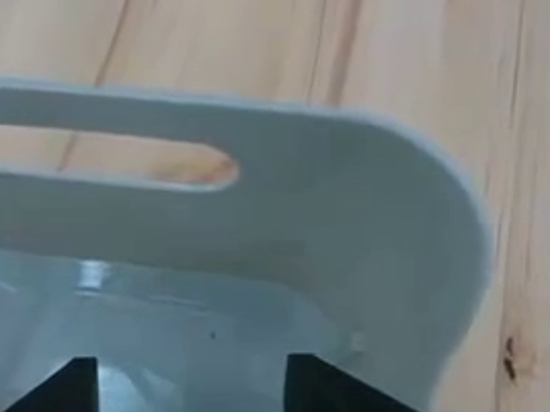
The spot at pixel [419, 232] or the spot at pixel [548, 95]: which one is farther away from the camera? The spot at pixel [548, 95].
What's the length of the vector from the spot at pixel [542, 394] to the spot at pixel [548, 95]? 8.9 cm.
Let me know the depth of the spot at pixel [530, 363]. 18.7 cm.
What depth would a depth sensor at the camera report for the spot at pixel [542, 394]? 18.4 cm.
